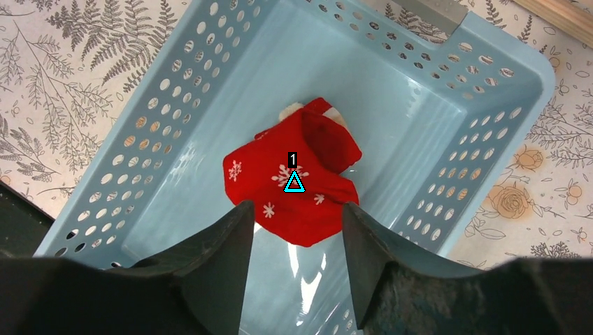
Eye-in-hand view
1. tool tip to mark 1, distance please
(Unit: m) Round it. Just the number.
0.06
